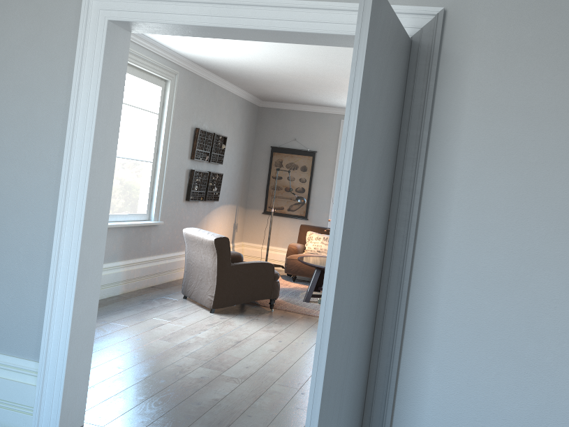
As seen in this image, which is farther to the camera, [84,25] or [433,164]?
[84,25]

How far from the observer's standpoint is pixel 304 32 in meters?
2.74

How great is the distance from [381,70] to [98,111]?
4.97 feet

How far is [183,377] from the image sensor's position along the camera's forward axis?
4269mm

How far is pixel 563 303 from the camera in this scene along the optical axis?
247cm

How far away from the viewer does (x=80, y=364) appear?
3.20m

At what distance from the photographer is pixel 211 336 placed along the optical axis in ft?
17.8

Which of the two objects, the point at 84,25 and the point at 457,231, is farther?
the point at 84,25

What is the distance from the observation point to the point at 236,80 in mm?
8538

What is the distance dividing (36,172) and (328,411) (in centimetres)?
193

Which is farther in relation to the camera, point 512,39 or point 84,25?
point 84,25

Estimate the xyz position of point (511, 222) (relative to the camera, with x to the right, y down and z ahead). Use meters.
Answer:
(0.93, 0.04, 2.52)

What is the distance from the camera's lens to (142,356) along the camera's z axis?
182 inches

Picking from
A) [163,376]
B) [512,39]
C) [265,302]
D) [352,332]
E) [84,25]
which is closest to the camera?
[352,332]

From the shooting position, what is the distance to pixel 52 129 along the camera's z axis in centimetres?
310

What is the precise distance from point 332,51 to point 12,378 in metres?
4.15

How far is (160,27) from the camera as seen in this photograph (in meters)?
3.01

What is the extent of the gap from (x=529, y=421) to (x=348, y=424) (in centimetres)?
75

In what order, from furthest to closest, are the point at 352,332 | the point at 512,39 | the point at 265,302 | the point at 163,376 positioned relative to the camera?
1. the point at 265,302
2. the point at 163,376
3. the point at 512,39
4. the point at 352,332

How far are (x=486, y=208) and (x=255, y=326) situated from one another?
3817 mm

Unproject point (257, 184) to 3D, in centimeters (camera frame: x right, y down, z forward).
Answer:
(-46, -48, 1040)

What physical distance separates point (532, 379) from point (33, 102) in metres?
2.65

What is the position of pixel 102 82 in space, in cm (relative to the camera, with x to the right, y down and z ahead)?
(-89, -64, 303)
